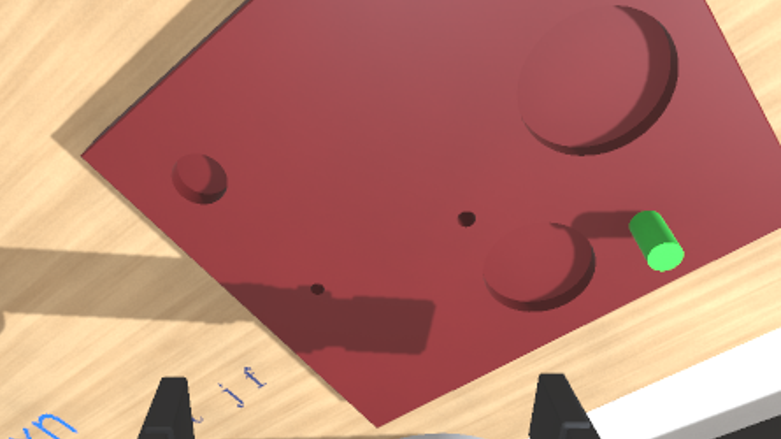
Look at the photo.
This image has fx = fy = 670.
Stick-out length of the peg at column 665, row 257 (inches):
0.6
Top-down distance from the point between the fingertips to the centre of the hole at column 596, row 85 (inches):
3.7
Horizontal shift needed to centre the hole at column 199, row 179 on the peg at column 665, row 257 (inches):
4.9
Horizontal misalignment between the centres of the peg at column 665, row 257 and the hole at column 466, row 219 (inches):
1.9
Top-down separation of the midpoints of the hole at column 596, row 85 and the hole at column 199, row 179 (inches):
4.2
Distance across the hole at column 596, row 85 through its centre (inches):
1.5
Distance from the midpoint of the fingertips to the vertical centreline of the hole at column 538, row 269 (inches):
2.1
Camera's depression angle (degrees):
59
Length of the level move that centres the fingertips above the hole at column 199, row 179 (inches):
2.6
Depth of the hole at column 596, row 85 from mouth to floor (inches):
0.2
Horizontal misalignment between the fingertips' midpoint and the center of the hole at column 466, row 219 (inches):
1.8
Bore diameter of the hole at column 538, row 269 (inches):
1.3
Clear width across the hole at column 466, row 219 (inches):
0.2
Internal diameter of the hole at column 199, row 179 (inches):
0.6
